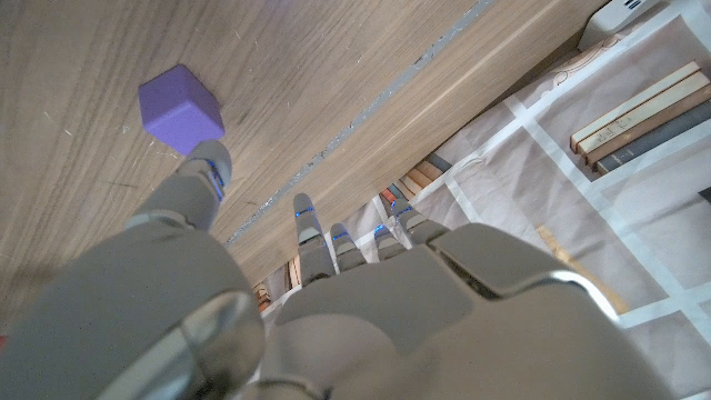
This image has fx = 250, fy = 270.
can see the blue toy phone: No.
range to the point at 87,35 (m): 0.16
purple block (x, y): 180,108
